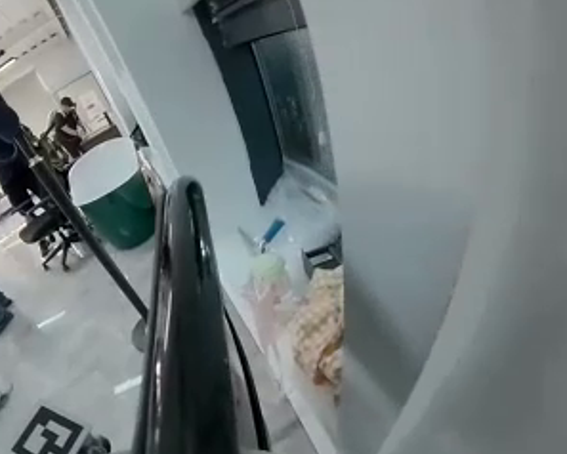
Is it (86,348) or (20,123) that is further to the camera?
(86,348)

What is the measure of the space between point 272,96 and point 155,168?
157.9 cm

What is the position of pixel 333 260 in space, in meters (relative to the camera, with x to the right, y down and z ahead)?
(0.128, 0.082, 0.767)

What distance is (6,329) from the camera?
5.026 ft

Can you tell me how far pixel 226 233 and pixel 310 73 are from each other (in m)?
0.596

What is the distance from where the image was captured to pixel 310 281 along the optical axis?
2.481 feet

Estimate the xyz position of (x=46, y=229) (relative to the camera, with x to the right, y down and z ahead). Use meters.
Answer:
(-1.948, -0.095, 1.927)

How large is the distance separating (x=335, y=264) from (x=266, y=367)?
0.604 meters

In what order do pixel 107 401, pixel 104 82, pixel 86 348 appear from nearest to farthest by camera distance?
pixel 107 401, pixel 86 348, pixel 104 82

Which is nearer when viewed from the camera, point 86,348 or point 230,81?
point 230,81

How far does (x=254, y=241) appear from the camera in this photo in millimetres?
996

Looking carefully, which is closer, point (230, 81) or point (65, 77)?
point (230, 81)

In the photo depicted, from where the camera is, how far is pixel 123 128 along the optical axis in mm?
3028

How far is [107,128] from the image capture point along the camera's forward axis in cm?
322.2

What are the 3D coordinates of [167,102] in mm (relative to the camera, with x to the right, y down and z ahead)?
(-314, -383, 810)

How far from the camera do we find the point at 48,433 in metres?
0.158

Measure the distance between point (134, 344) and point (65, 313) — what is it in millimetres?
824

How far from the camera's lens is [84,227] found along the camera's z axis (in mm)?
951

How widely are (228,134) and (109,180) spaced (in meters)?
1.519

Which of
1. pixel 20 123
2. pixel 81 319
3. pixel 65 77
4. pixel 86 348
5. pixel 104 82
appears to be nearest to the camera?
pixel 20 123

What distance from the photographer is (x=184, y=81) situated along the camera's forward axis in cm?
81.4

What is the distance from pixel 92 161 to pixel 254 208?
2.145m

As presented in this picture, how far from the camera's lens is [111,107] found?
3271 mm
